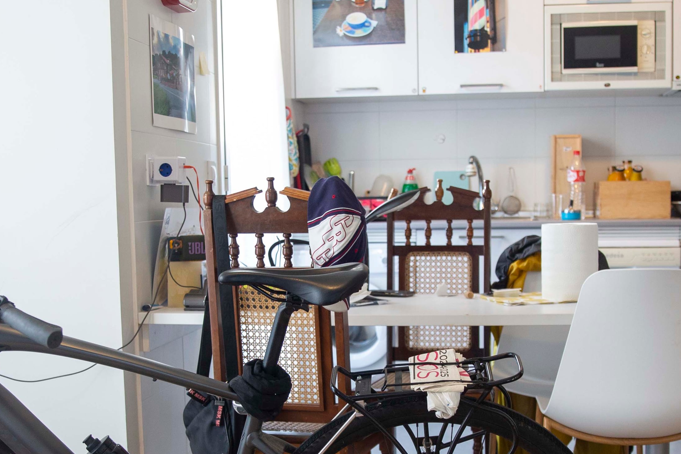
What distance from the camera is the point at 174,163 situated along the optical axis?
2.73m

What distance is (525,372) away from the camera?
2.67m

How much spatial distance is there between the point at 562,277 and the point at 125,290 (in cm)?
114

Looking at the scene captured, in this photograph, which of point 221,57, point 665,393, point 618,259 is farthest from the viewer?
point 618,259

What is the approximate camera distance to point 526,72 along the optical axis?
15.1 feet

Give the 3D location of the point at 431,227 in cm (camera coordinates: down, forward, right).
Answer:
(0, 328, 33)

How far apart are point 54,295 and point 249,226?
565 mm

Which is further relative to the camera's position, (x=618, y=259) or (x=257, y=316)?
(x=618, y=259)

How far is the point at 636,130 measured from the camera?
4832 mm

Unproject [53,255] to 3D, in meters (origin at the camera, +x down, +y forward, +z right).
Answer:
(0.08, 2.39, -0.74)

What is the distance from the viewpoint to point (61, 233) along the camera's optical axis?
2392 mm

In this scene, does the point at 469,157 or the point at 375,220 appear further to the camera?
the point at 469,157

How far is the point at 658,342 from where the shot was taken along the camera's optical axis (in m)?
2.01

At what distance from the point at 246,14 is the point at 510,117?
5.47ft

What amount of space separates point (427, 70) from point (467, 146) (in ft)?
1.70

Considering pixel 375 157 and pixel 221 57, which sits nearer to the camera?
pixel 221 57

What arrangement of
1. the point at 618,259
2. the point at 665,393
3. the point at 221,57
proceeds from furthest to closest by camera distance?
the point at 618,259
the point at 221,57
the point at 665,393

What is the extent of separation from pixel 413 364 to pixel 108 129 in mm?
1106

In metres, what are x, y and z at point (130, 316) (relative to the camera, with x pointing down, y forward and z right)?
(0.24, 2.41, -0.55)

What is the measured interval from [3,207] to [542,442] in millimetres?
1517

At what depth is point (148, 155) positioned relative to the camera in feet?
8.64

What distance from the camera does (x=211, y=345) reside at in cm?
226

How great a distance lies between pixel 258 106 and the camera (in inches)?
161
